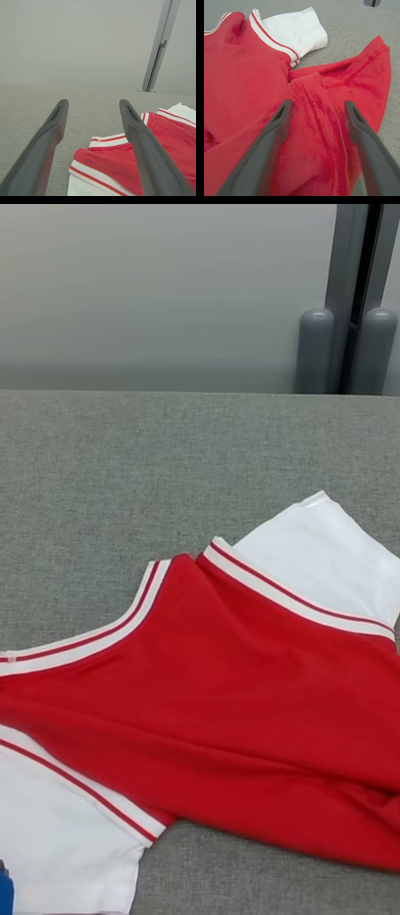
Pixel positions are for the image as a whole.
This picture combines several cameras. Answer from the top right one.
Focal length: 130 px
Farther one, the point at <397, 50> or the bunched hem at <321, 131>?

the point at <397, 50>

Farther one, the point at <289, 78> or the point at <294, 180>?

the point at <289, 78>

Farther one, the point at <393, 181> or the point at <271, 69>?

the point at <271, 69>

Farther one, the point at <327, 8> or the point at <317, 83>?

the point at <327, 8>

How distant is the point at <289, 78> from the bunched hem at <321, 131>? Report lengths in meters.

approx. 0.074 metres

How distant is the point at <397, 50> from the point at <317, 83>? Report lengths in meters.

approx. 0.132 metres

